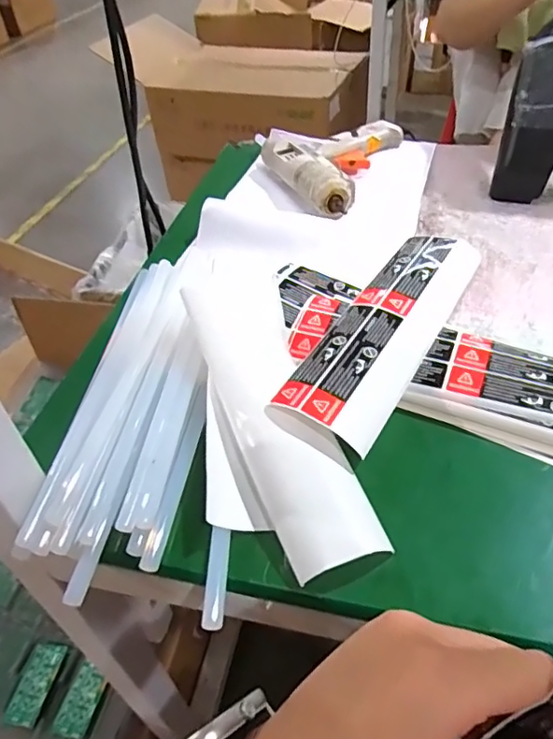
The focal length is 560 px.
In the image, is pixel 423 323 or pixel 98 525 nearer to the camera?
pixel 98 525

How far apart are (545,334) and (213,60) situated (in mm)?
2002

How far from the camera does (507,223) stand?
55.0 centimetres

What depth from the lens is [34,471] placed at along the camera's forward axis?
1.153ft

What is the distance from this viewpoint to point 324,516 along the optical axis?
1.089 ft

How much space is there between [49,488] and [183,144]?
192.7 centimetres

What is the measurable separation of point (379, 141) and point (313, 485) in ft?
1.60

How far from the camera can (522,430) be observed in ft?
1.23

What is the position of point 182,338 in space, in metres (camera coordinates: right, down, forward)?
(-0.077, -0.026, 0.457)

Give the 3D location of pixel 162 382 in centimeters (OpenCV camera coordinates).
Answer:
(-8.6, 0.9, 42.0)

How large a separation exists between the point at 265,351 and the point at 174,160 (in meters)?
1.91

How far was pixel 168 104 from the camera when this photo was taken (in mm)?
1962

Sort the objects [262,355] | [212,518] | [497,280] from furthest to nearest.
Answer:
[497,280], [262,355], [212,518]

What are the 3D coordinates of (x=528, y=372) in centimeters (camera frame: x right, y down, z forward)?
(17.7, 0.2, 39.3)

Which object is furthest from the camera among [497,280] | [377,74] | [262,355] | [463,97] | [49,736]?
[463,97]

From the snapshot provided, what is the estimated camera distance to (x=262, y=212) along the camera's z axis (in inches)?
23.39

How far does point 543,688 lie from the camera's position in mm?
185

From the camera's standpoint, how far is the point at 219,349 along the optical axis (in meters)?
0.41

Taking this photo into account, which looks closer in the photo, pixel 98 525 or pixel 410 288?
pixel 98 525

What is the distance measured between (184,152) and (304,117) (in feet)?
1.67

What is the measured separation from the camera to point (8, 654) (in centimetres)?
76.6

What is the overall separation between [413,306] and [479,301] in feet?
0.25

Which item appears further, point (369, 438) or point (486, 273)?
point (486, 273)
